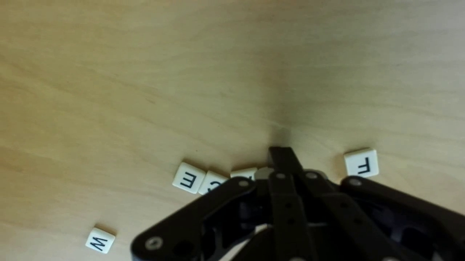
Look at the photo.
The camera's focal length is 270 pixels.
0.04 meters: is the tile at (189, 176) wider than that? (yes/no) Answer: No
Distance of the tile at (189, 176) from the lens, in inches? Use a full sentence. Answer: The distance between the lens and the tile at (189, 176) is 7 inches.
